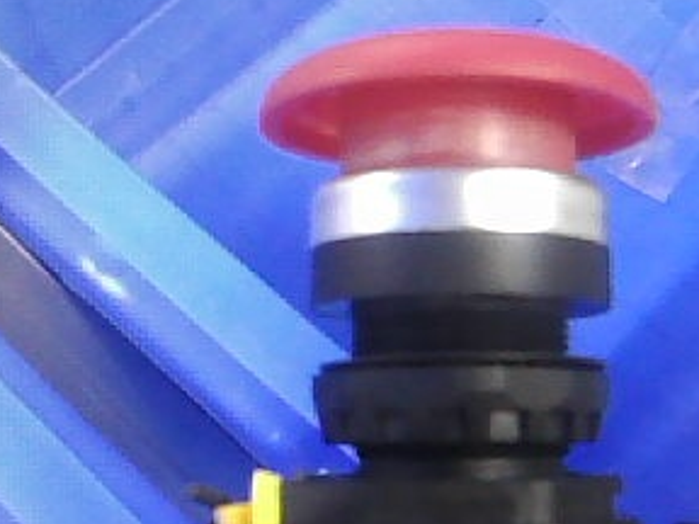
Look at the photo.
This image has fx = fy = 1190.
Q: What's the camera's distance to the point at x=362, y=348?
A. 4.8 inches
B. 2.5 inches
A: A.
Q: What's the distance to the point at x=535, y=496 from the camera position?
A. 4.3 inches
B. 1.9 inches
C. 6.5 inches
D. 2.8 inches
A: A.
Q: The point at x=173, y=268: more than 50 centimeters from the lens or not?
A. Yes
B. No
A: B.
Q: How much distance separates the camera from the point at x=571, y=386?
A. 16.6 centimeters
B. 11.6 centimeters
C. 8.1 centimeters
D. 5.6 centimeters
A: B.
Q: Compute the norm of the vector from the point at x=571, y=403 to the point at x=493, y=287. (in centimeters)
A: 1.4 centimeters
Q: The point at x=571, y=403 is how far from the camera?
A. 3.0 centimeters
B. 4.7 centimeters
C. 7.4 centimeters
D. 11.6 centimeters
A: D.
